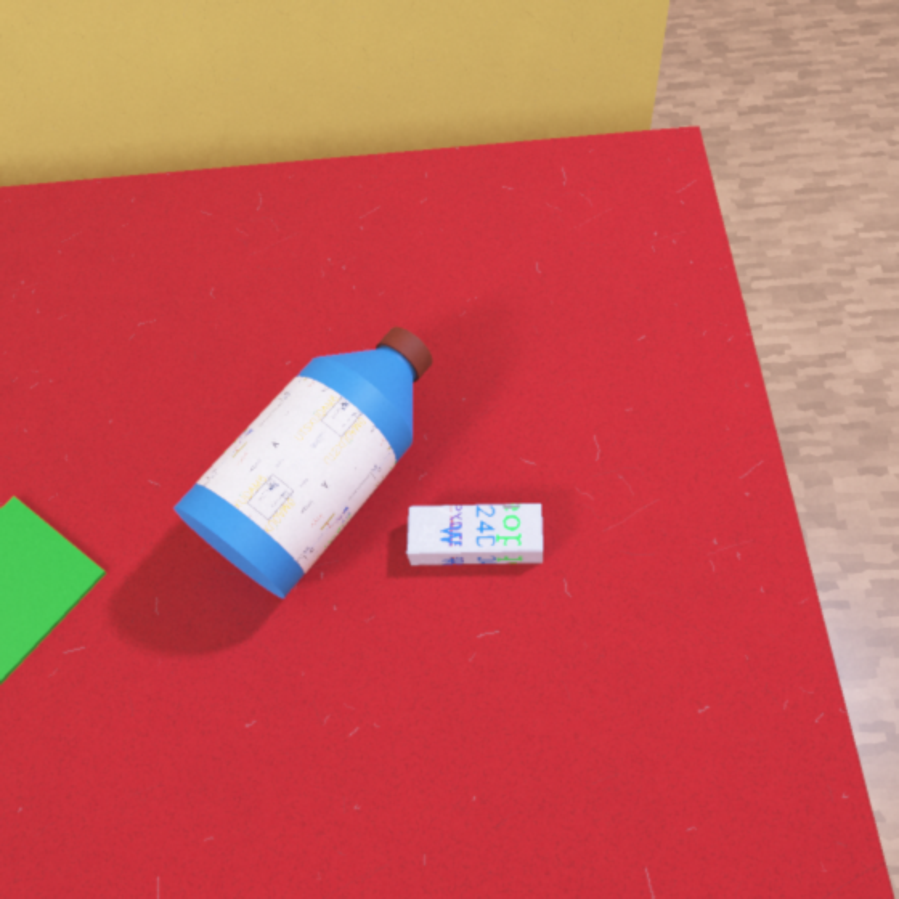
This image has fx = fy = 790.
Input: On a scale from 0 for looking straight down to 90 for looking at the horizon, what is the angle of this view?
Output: 30 deg
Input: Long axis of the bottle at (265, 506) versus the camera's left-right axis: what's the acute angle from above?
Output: 54 deg
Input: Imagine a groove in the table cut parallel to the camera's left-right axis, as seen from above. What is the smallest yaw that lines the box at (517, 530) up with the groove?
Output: 1 deg
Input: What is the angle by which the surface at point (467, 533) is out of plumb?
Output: 90 deg
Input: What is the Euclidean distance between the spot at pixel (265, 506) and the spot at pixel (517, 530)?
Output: 13 cm
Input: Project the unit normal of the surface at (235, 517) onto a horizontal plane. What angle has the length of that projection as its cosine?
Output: 75 deg
